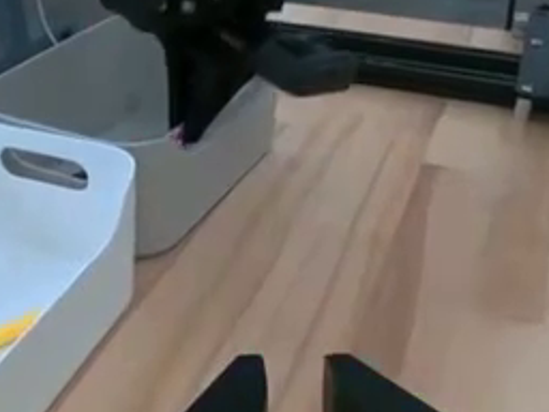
- Could you tell me how far apart the spot at pixel (462, 31) and the spot at pixel (73, 222) really are? Tell me briefly.
- roughly 19.0 in
- camera to the spot at pixel (369, 112) distance pls
Tell me briefly.
- Looks like 22.8 in.
- how far away is the spot at pixel (73, 222) from the camera in this shot
Tell me briefly.
- 15.3 in, roughly.
- Find the distance between the spot at pixel (24, 185) and the camera. Tell me briefly.
- About 15.4 in.
- Estimate how far from the lens the spot at pixel (78, 151) is. Tell me briefly.
- 14.4 in, roughly.
